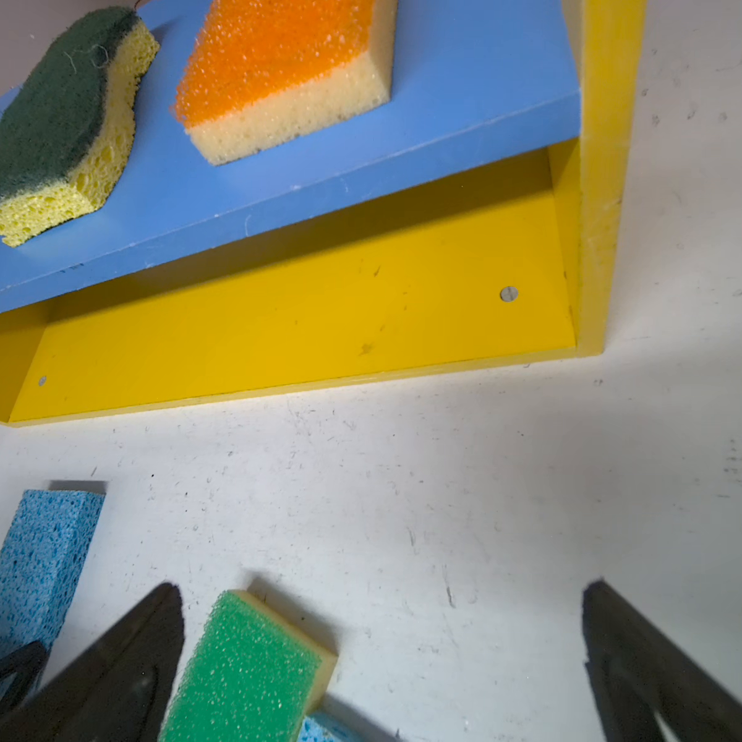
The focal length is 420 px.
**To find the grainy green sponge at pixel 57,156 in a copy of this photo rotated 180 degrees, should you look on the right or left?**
right

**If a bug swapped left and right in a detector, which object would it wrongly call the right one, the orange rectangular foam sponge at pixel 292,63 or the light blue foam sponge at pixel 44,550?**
the light blue foam sponge

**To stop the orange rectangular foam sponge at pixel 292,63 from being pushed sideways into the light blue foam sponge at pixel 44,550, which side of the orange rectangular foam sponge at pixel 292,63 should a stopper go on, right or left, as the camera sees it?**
left

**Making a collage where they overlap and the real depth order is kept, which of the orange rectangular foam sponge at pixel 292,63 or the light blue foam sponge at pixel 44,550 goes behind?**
the light blue foam sponge

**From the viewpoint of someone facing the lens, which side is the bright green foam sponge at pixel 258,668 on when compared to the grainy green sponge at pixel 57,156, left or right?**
left

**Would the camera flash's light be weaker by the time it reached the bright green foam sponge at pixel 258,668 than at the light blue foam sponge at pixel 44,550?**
no

